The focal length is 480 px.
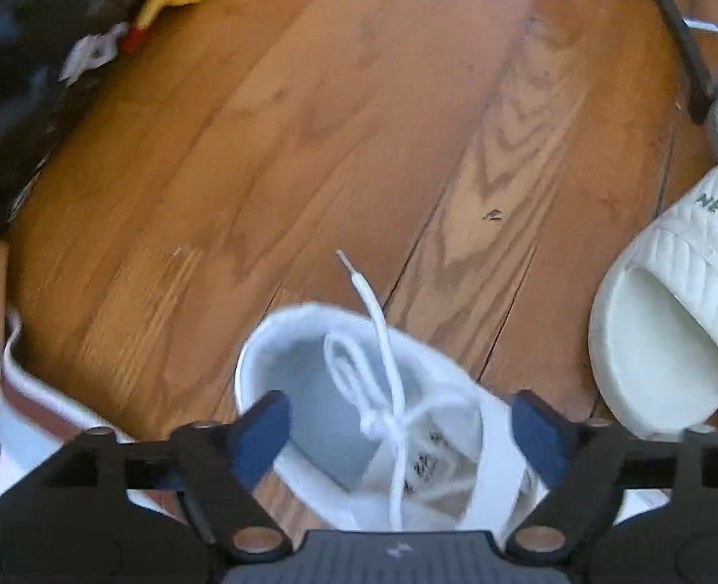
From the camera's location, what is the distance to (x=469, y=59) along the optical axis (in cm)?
34.2

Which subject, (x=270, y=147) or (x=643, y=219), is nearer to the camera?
(x=643, y=219)

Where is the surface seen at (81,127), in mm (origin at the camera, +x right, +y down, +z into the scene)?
(-286, -164, 411)

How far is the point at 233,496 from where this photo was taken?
0.245 feet

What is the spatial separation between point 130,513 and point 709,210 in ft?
0.91

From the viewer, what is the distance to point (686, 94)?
29.9cm

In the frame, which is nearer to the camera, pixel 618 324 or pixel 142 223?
pixel 618 324

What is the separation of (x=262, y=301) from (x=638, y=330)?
9.03 inches

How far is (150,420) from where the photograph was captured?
301 millimetres

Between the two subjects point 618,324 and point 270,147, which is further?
point 270,147

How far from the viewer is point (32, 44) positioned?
0.845 feet

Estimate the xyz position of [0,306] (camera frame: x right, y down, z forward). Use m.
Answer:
(-0.309, 0.012, 0.327)

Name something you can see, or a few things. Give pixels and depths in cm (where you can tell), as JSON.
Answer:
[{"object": "white sneaker", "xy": [444, 405]}, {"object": "floor", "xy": [328, 116], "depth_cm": 34.8}]

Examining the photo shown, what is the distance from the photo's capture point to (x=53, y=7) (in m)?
0.25

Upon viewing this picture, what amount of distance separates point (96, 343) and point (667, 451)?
0.36m

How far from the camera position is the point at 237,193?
13.47 inches

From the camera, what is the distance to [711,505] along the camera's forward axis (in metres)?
0.06

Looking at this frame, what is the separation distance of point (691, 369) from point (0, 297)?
0.50 meters
